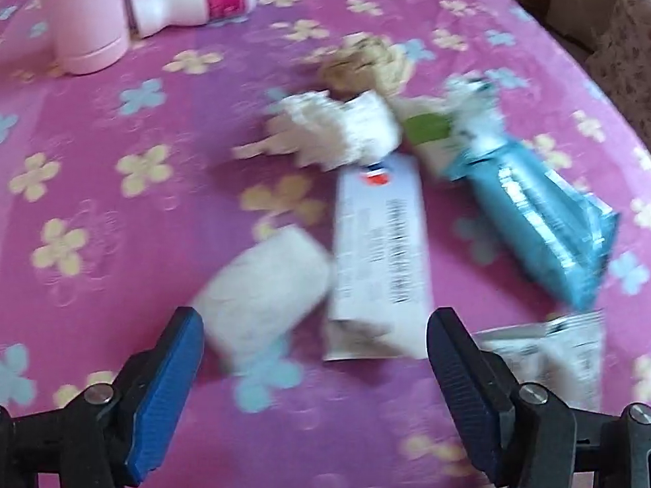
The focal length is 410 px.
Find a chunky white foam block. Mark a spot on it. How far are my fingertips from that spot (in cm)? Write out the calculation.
Where the fingertips would meet: pixel (311, 315), depth ≈ 13.1 cm
Chunky white foam block: pixel (263, 294), depth ≈ 15.7 cm
Forward = object depth − fingertip depth = 15.7 − 13.1 = 2.6 cm
Right of the fingertips ≈ -1.9 cm
Down from the fingertips ≈ -0.2 cm
Total distance = √(forward² + right² + down²) = √(2.6² + (-1.9)² + (-0.2)²) = 3.2 cm
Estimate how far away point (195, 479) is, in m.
0.143
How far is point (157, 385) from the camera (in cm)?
7.9
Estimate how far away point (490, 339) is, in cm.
17.9
